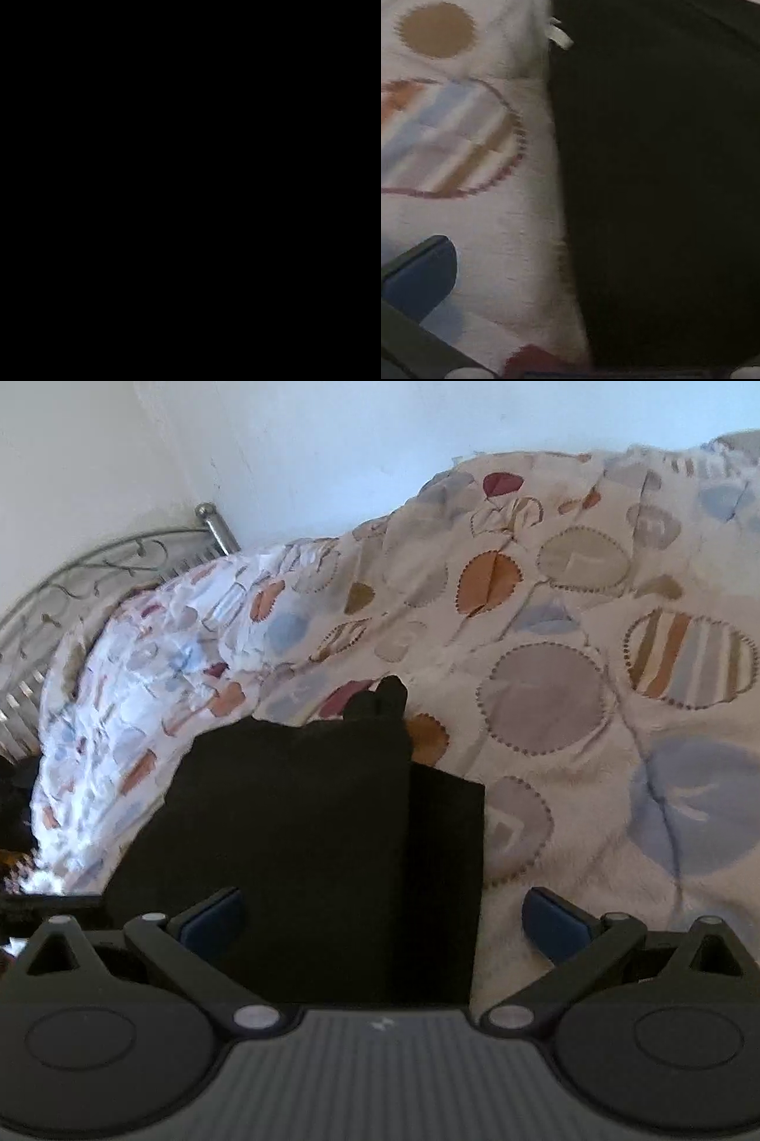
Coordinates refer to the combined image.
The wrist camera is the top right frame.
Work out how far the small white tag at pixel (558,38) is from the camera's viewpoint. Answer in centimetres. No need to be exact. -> 19 centimeters.
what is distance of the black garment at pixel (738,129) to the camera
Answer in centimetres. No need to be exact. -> 19 centimeters.
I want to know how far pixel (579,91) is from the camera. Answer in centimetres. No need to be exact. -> 18 centimeters.
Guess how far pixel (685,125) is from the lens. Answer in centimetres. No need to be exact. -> 18 centimeters.
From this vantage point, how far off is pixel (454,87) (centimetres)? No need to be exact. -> 20 centimeters.
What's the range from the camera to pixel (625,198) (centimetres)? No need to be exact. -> 17 centimeters.
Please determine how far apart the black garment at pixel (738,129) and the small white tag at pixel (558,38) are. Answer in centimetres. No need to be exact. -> 8 centimeters.
